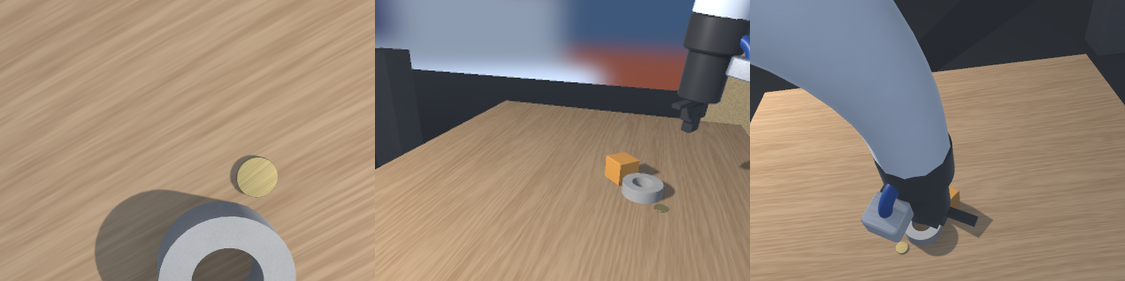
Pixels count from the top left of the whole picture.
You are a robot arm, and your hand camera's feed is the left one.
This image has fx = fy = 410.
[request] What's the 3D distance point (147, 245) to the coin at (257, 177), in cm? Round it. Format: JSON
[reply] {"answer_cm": 6}
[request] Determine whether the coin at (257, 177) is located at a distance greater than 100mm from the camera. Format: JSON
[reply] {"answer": true}
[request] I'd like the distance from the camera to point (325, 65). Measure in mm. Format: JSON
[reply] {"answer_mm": 187}
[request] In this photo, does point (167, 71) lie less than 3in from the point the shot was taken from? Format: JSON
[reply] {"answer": false}
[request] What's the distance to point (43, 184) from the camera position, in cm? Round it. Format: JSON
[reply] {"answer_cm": 18}
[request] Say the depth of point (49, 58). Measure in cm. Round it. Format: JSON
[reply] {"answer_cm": 17}
